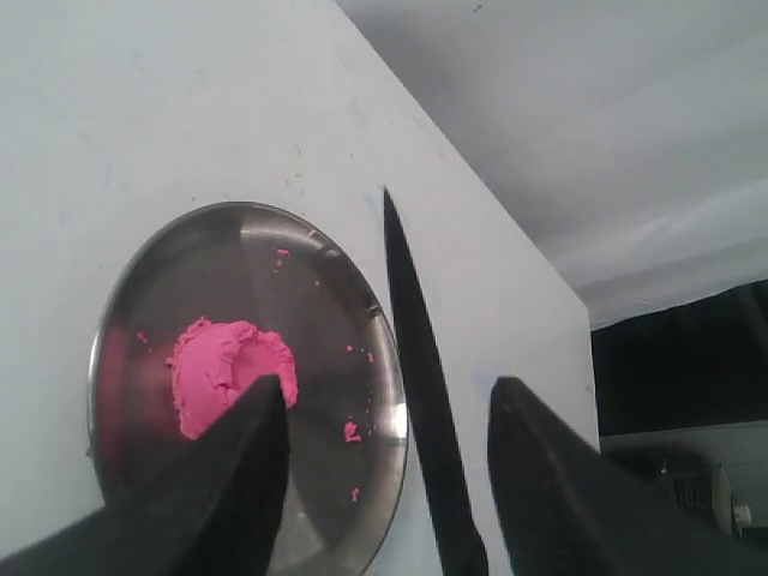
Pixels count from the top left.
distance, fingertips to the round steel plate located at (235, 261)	29.7 cm
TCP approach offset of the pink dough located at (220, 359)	18.3 cm
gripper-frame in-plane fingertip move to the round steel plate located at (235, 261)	left by 10.1 cm and down by 6.8 cm
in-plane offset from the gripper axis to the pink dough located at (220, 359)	left by 9.0 cm and down by 9.2 cm
